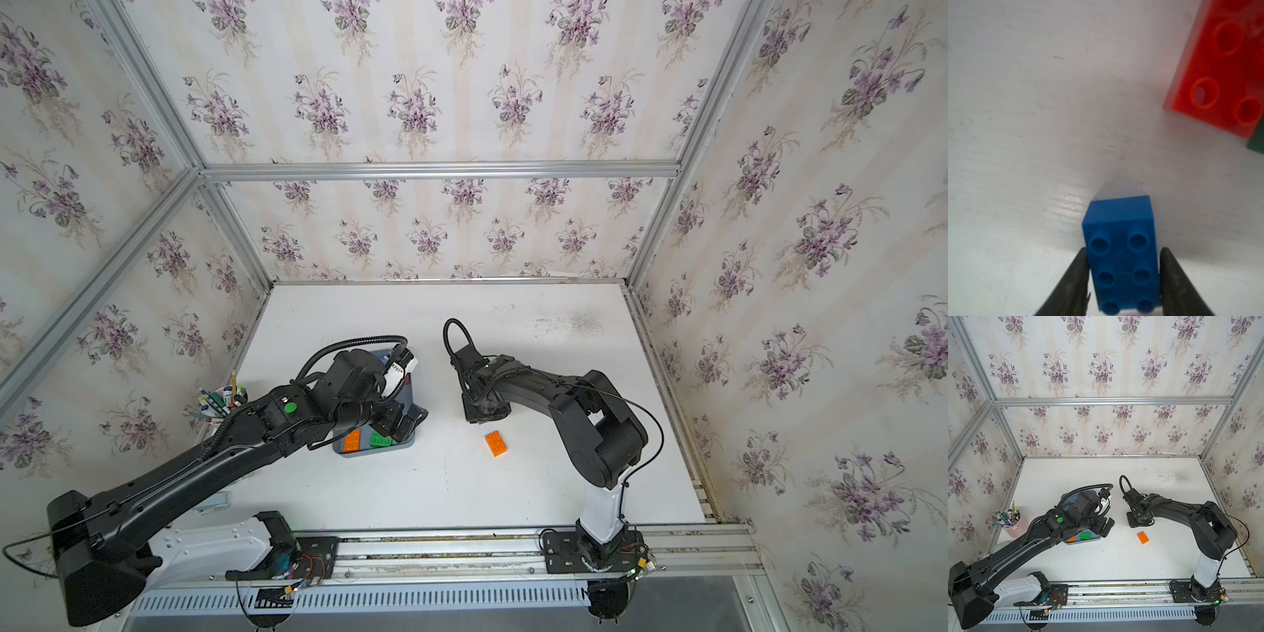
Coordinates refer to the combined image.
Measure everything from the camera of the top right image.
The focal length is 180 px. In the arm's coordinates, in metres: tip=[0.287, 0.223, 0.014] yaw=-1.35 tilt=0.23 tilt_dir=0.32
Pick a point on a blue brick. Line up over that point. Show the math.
Blue brick: at (1122, 257)
Going straight down, the gripper lands at: (1123, 258)
Offset right in the picture ≈ 0.000 m
Offset up in the picture ≈ 0.013 m
Picture right, in the arm's axes = (cos(yaw), sin(yaw)) = (cos(-1.35), sin(-1.35)) = (0.219, -0.976)
Picture up, in the arm's axes = (-sin(yaw), cos(yaw)) = (0.976, 0.219)
Move = offset right * picture right + offset up * picture up = 0.000 * (0.219, -0.976) + 0.013 * (0.976, 0.219) = (0.013, 0.003) m
Target = tip + move = (0.287, 0.223) + (0.013, 0.003) = (0.300, 0.226) m
Distance to move = sqrt(0.013^2 + 0.003^2) = 0.013 m
Lined up to begin with (within 0.02 m)? 0.013 < 0.02, so yes
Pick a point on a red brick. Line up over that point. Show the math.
Red brick: at (1231, 68)
Going straight down, the gripper lands at: (1123, 258)
Offset right in the picture ≈ 0.037 m
Offset up in the picture ≈ 0.085 m
Picture right, in the arm's axes = (cos(yaw), sin(yaw)) = (cos(-1.35), sin(-1.35)) = (0.219, -0.976)
Picture up, in the arm's axes = (-sin(yaw), cos(yaw)) = (0.976, 0.219)
Move = offset right * picture right + offset up * picture up = 0.037 * (0.219, -0.976) + 0.085 * (0.976, 0.219) = (0.091, -0.017) m
Target = tip + move = (0.287, 0.223) + (0.091, -0.017) = (0.378, 0.206) m
Distance to move = sqrt(0.091^2 + (-0.017)^2) = 0.093 m
Lined up to begin with (within 0.02 m)? 0.093 >= 0.02, so no
